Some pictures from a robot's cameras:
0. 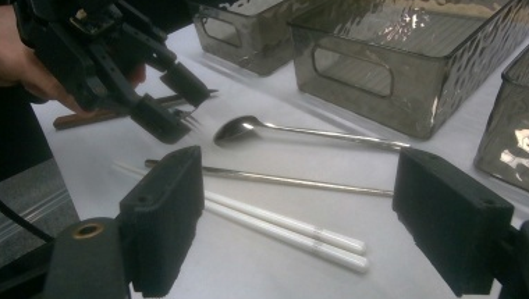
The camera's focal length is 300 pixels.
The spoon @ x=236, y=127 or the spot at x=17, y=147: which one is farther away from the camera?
The spot at x=17, y=147.
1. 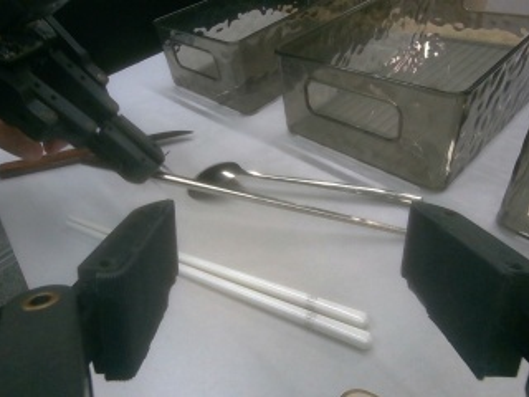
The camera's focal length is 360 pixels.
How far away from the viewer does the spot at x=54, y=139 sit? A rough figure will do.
Approximately 0.21 m.
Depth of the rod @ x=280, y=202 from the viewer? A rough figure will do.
Approximately 0.26 m.
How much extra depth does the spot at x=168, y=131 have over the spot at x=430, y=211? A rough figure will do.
Approximately 0.29 m.
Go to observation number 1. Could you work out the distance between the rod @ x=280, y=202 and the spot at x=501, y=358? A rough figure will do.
Approximately 0.19 m.
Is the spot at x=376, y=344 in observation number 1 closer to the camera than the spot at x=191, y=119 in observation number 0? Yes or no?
Yes.
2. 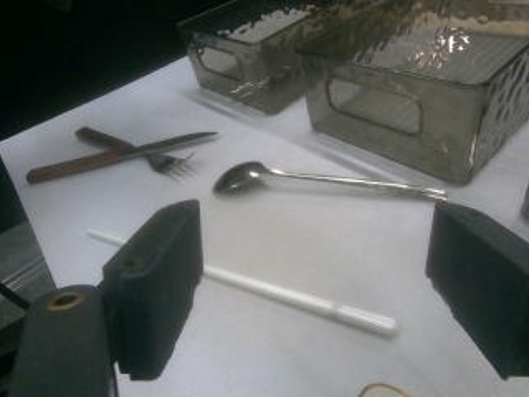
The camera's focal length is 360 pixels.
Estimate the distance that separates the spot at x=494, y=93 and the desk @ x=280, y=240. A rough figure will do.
Approximately 0.16 m.
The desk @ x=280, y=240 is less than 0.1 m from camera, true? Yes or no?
No.
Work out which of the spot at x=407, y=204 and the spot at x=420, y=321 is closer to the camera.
The spot at x=420, y=321.
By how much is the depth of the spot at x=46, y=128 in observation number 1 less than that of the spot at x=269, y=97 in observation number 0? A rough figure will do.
0.15 m.
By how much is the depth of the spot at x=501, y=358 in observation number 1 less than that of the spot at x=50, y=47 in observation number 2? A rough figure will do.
1.01 m.
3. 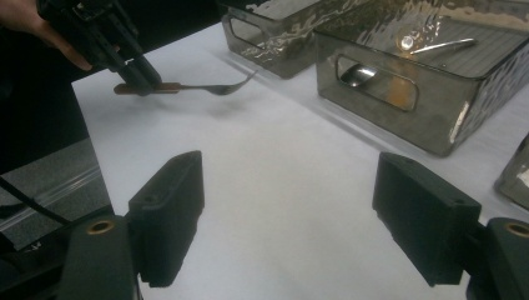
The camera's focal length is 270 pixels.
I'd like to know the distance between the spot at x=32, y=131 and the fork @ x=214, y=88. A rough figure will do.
Approximately 1.34 m.
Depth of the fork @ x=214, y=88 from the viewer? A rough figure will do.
Approximately 0.34 m.
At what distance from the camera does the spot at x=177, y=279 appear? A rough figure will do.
Approximately 0.19 m.
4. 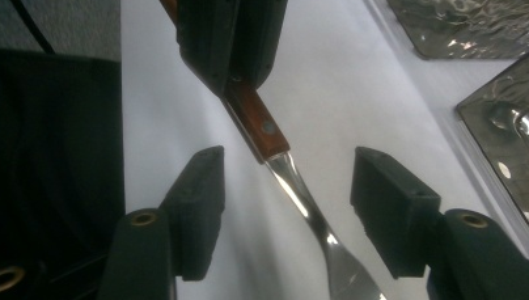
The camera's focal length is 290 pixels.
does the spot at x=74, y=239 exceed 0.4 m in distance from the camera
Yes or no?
No.
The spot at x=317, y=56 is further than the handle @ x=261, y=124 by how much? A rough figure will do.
Approximately 0.11 m.
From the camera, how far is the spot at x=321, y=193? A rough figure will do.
Approximately 0.16 m.
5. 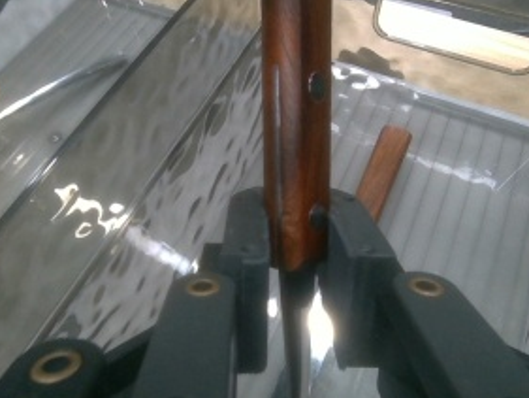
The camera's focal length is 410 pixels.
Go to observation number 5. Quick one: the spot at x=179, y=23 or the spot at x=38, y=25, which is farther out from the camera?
The spot at x=38, y=25.
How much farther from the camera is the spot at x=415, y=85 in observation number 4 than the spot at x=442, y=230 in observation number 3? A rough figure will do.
0.17 m.
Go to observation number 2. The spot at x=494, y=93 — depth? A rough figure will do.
Approximately 0.20 m.
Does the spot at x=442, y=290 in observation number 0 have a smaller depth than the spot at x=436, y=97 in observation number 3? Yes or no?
Yes.
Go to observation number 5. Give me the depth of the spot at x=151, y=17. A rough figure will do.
Approximately 0.29 m.
